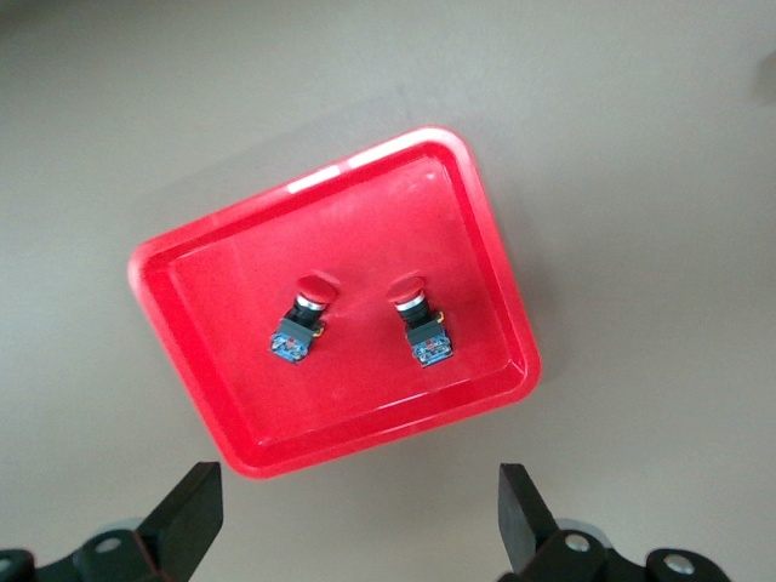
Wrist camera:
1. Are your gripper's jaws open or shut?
Open, spread wide apart
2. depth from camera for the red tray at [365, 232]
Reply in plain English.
I'd estimate 43.6 cm.
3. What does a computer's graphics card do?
It processes and produces the images that are shown on the screen.
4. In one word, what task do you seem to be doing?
Picking
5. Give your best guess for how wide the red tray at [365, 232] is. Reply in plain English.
33.2 cm
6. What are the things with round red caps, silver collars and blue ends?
They look like push-button switches, similar to emergency stop buttons.
